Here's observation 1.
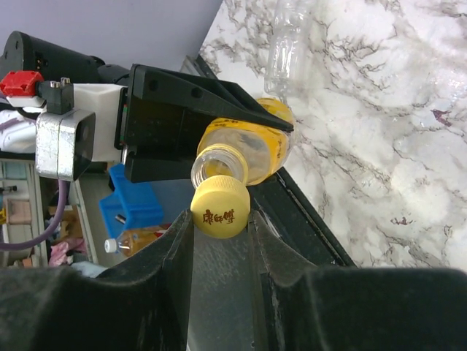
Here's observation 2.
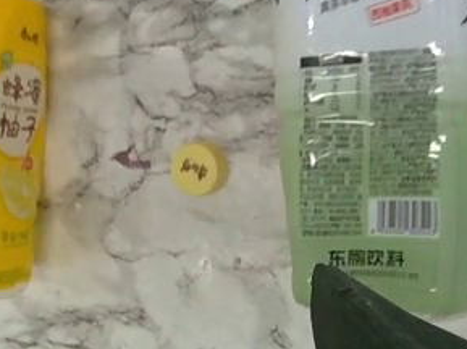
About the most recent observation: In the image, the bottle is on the right.
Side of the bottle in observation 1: left.
